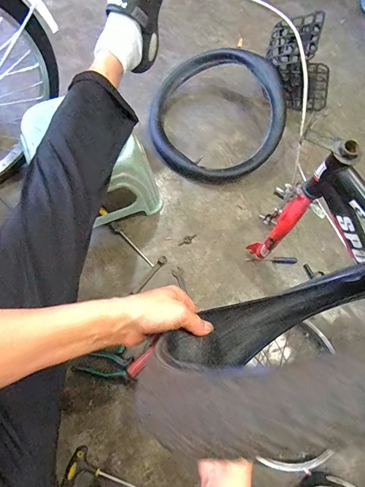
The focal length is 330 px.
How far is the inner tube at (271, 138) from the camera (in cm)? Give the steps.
Edge pixels: (148, 116), (286, 116)
Real size ≈ 38.3 cm
Size in pixels = 286 - 148 = 138 px
Distance = focal length · real size / size in pixels = 330 · 38.3 / 138 = 91.6 cm
